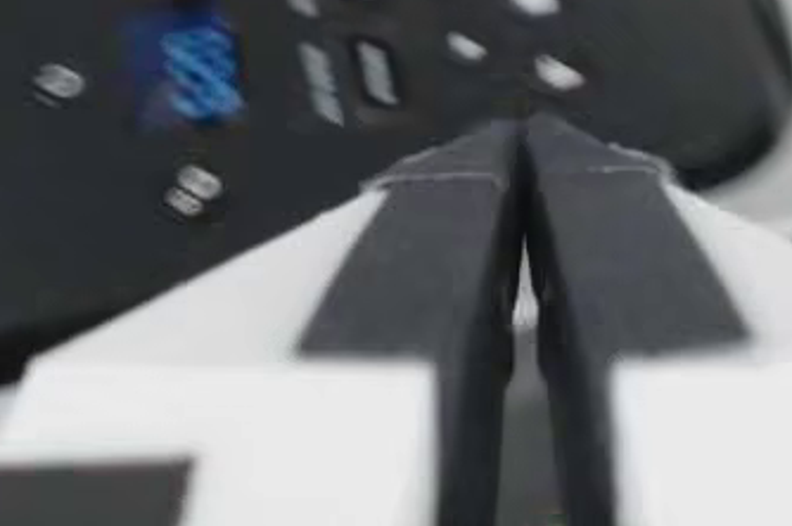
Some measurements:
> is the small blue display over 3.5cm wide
No
